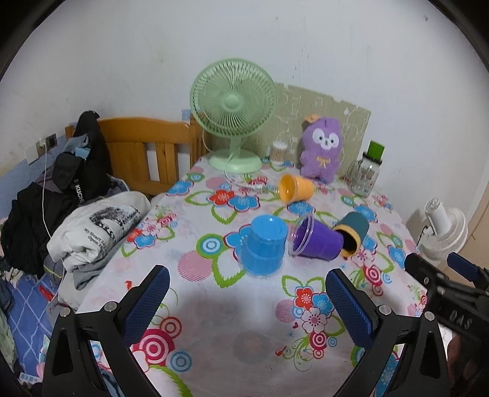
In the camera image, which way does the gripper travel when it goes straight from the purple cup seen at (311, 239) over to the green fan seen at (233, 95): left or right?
Left.
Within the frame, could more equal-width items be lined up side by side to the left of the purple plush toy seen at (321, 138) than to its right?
Yes.
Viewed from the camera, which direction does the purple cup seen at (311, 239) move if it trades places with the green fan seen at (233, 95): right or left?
Left.
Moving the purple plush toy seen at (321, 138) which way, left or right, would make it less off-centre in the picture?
Left.
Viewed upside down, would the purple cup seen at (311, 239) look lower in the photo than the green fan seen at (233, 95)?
No.
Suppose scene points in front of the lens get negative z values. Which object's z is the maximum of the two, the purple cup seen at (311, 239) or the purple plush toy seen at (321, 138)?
The purple cup.
